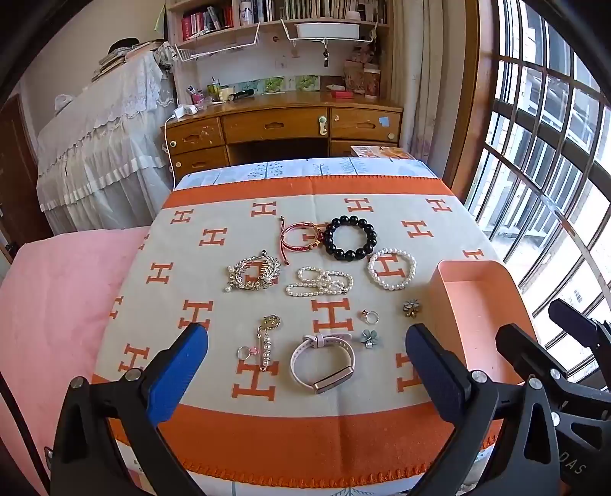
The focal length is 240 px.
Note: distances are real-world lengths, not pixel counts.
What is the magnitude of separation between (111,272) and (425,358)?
732 mm

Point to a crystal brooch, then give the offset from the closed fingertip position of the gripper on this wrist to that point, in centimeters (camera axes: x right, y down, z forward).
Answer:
[251,273], offset (-7.3, -1.5, 19.1)

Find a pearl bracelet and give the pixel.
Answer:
[391,269]

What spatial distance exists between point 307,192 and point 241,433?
414 millimetres

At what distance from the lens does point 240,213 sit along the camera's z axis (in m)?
0.415

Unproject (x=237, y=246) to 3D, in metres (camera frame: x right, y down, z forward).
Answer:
(-0.105, -0.020, 0.359)

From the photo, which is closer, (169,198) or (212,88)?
(169,198)

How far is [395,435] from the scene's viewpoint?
0.169 meters

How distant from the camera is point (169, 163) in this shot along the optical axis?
111.8cm

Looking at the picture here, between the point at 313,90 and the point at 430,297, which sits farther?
the point at 313,90

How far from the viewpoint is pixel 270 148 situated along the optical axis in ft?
3.488

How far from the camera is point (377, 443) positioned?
166 mm

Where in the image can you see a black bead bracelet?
[351, 237]

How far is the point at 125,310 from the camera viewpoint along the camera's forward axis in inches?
10.96

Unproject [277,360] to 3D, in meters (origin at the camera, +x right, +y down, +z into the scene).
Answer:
(-0.028, 0.110, 0.236)

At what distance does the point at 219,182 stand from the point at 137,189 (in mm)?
933

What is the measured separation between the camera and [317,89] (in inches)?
47.81

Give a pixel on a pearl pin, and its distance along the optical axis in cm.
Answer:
(267, 343), 24.6 cm

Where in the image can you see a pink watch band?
(323, 362)

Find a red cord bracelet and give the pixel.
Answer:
(300,237)

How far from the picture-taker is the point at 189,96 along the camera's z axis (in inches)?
41.46

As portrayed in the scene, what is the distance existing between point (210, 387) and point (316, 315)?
0.489ft

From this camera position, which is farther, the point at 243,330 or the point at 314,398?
the point at 243,330
